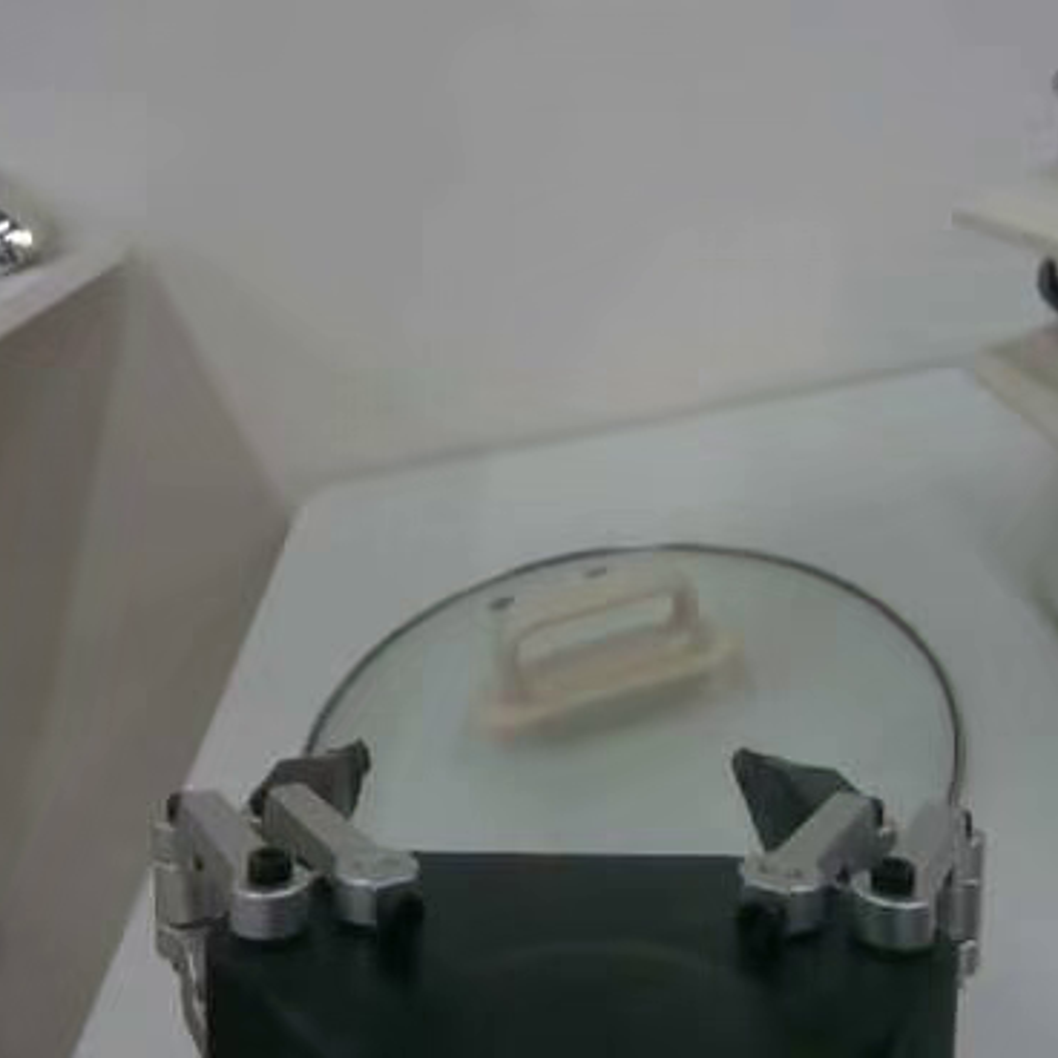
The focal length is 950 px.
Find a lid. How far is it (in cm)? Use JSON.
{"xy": [556, 705], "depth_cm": 39.3}
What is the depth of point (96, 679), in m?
0.788
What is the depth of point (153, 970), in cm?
35.1
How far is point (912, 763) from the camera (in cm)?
36.5
